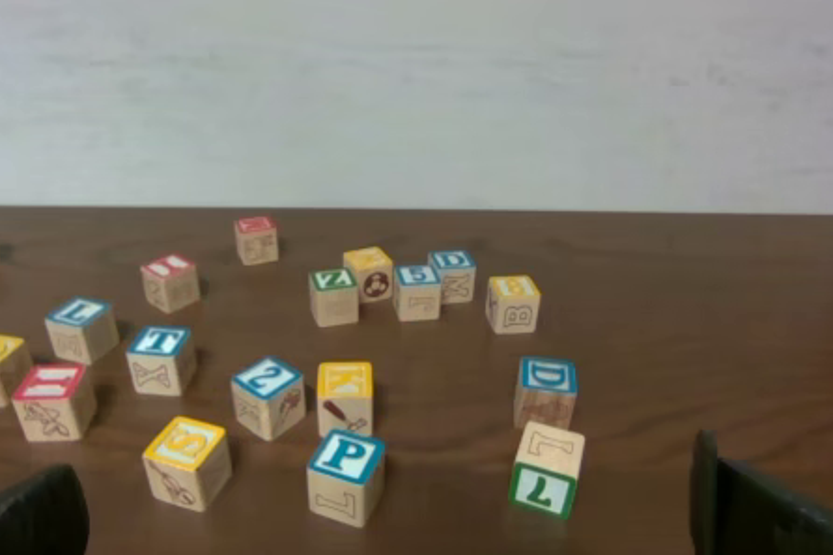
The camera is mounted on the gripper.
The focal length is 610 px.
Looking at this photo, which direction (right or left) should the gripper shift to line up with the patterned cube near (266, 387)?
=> left
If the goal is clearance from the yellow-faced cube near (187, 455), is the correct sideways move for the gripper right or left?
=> right
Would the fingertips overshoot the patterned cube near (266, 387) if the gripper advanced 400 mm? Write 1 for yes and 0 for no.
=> 1
